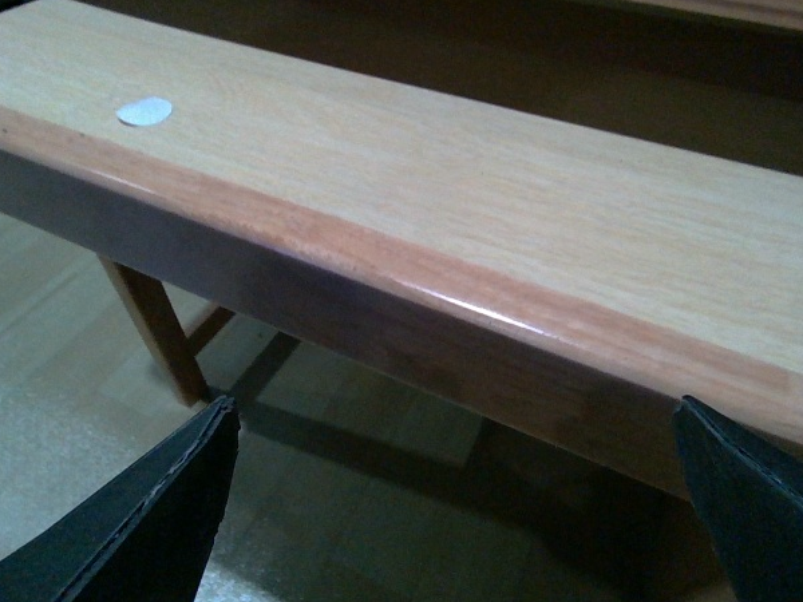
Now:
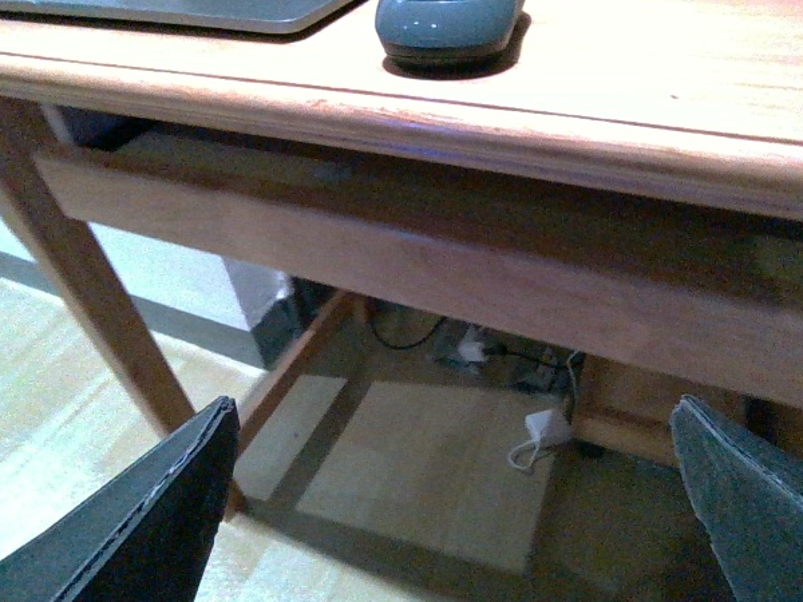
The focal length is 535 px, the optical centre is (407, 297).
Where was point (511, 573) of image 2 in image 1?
[453, 465]
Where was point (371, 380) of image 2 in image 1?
hidden
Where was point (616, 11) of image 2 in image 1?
out of view
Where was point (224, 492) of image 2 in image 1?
on the gripper
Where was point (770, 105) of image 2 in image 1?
out of view
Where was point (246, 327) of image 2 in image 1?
hidden
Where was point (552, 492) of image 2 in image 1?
hidden
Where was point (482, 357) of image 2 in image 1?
hidden
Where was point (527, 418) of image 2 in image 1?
hidden
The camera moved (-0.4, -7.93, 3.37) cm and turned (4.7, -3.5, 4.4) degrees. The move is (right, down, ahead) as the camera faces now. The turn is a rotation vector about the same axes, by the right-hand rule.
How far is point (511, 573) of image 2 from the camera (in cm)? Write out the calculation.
Same point in image 1: (453, 465)
Lens distortion: small
Without the rotation = (453, 465) rotated by (-4.7, 3.5, -4.4) degrees = (503, 511)
Shift in y = 511 - 573 = -62 px
Pixels from centre = 511 - 297 = 214 px
Depth = (focal length * move down - pixels from centre * move ahead) / shift = (535 * (-7.93) - 214 * 3.37) / (-62) = (-4242.55 - 721.18) / (-62) = -4963.73 / (-62) = 80.1 cm
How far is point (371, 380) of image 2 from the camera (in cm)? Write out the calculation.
Same point in image 1: hidden, so can't triangulate
Depth: about 102.5 cm
